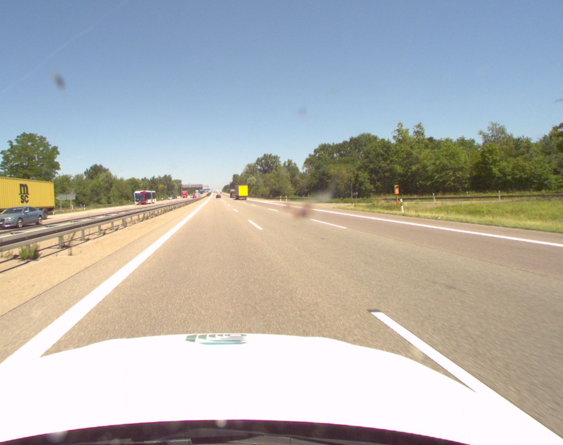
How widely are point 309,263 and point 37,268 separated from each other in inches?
234

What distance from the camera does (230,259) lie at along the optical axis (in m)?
8.86

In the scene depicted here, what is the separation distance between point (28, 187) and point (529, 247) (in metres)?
33.4

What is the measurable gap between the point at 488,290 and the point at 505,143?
2638 inches

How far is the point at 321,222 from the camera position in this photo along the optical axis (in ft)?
67.9

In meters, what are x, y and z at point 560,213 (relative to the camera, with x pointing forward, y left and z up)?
(22.08, -13.72, 0.56)

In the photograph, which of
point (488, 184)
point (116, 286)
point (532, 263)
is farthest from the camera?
point (488, 184)

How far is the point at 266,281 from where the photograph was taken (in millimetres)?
6720

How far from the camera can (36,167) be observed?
70561 millimetres

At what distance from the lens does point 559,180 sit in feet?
206

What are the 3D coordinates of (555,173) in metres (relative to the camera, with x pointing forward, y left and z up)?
(59.63, -36.78, 7.00)

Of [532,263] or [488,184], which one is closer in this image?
[532,263]

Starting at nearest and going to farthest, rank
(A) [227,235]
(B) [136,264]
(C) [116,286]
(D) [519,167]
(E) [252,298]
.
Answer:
1. (E) [252,298]
2. (C) [116,286]
3. (B) [136,264]
4. (A) [227,235]
5. (D) [519,167]

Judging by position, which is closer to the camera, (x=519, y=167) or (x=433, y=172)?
(x=519, y=167)

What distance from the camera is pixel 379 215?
27094 mm

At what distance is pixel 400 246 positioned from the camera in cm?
1161

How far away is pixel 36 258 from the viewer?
856 centimetres

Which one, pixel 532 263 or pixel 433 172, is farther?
pixel 433 172

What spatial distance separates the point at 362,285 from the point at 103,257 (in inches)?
246

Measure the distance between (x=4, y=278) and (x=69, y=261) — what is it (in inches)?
70.8

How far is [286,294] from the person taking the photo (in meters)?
6.01

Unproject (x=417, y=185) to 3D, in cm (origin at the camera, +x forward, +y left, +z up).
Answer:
(7456, -2401, 699)

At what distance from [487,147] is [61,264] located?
6881 cm
